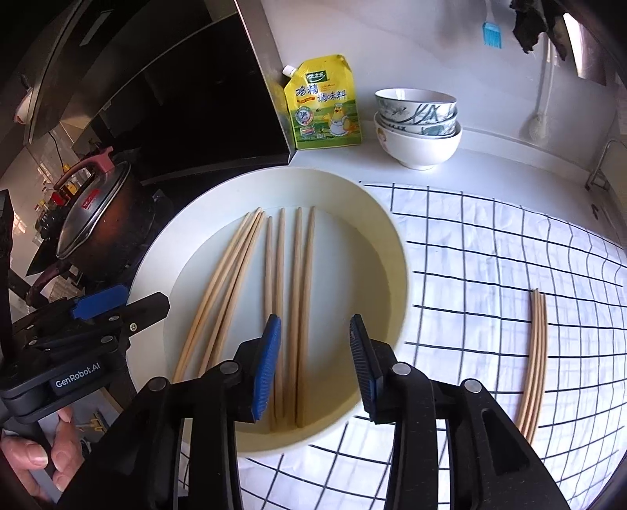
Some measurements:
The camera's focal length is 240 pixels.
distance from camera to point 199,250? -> 10.6 inches.
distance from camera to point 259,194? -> 10.3 inches.
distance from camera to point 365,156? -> 14.0 inches.
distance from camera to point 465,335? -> 7.3 inches.
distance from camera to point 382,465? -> 5.7 inches.
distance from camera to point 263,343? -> 3.6 inches.
